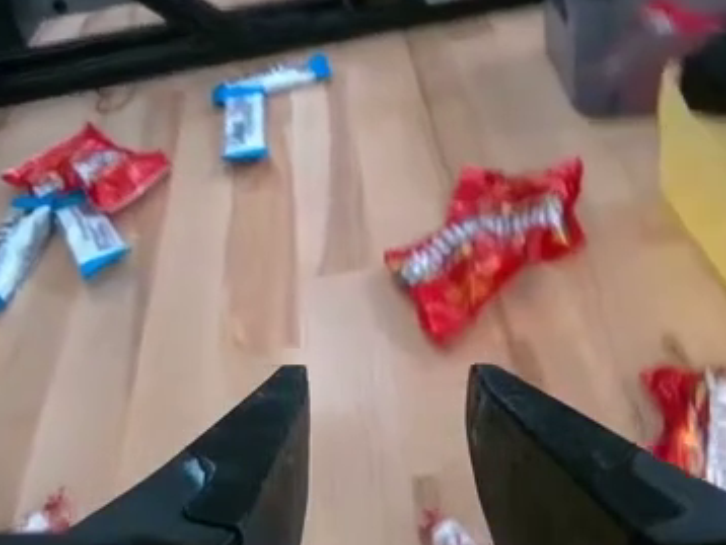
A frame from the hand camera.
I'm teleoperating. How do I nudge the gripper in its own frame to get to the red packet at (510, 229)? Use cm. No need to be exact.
Measured from the fingertips in the end effector's frame, the red packet at (510, 229) lies 8 cm right, 4 cm down and 24 cm forward.
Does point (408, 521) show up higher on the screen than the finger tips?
No.
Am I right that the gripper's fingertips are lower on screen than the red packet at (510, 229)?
Yes.
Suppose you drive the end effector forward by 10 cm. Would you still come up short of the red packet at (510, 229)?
Yes
